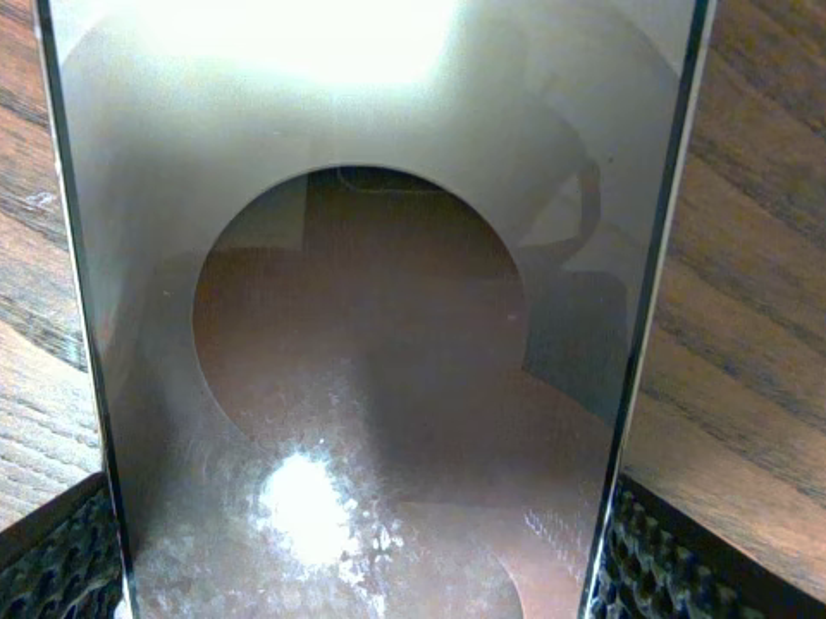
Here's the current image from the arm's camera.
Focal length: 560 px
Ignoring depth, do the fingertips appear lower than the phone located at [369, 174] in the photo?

Yes.

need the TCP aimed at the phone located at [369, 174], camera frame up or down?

To be aimed dead at the phone located at [369, 174], I should move in my camera view up.

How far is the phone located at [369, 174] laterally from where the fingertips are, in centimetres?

Relative to the jaws, the side-to-side position of the phone located at [369, 174] is 0.2cm right.

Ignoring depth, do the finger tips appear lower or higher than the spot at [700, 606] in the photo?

In the photo, the finger tips appear higher than the spot at [700, 606].

